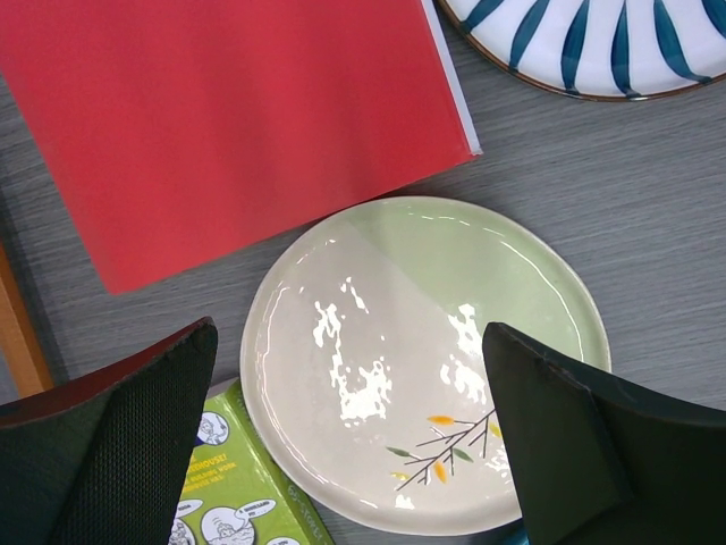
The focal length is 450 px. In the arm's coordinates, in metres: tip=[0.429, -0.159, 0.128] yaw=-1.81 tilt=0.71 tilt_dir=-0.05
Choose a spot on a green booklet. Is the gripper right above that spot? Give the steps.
Green booklet: pixel (238, 500)
Going straight down, the gripper lands at: (386, 273)
Error right in the picture: about -0.092 m
Error up in the picture: about -0.148 m
Picture right, in the arm's axes = (cos(yaw), sin(yaw)) = (cos(-1.81), sin(-1.81)) = (-0.237, -0.972)
Picture up, in the arm's axes = (-sin(yaw), cos(yaw)) = (0.972, -0.237)
Move = error right * picture right + error up * picture up = -0.092 * (-0.237, -0.972) + (-0.148) * (0.972, -0.237) = (-0.122, 0.124) m
New position = tip + move = (0.429, -0.159) + (-0.122, 0.124) = (0.307, -0.035) m
Length of the move = sqrt((-0.122)^2 + 0.124^2) = 0.174 m
Lined up (within 0.02 m)? 0.174 >= 0.02, so no
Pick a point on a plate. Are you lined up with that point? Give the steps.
Plate: pixel (361, 366)
Going straight down, the gripper lands at: (386, 273)
Error right in the picture: about -0.015 m
Error up in the picture: about -0.058 m
Picture right, in the arm's axes = (cos(yaw), sin(yaw)) = (cos(-1.81), sin(-1.81)) = (-0.237, -0.972)
Picture up, in the arm's axes = (-sin(yaw), cos(yaw)) = (0.972, -0.237)
Move = error right * picture right + error up * picture up = -0.015 * (-0.237, -0.972) + (-0.058) * (0.972, -0.237) = (-0.053, 0.028) m
New position = tip + move = (0.429, -0.159) + (-0.053, 0.028) = (0.376, -0.131) m
Length of the move = sqrt((-0.053)^2 + 0.028^2) = 0.060 m
Lined up (within 0.02 m)? 0.060 >= 0.02, so no
